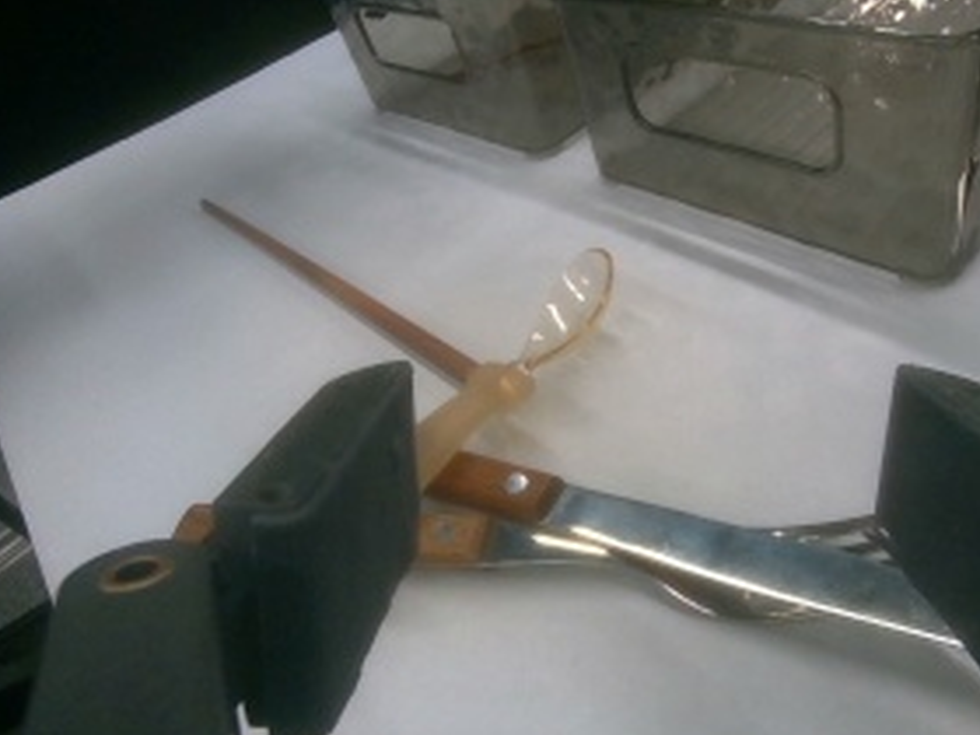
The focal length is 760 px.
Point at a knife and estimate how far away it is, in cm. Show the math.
Pixel: (824, 579)
Opposite edges: (691, 577), (707, 520)
Apparent size = √((707 - 691)² + (577 - 520)²) = 59 px
Real size ≈ 1.3 cm
Depth = focal length · real size / apparent size = 760 · 1.3 / 59 = 16.7 cm
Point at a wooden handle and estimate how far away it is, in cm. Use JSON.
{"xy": [495, 488], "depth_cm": 19.6}
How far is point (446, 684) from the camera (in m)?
0.175
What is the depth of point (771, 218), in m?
0.255
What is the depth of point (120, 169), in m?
0.447
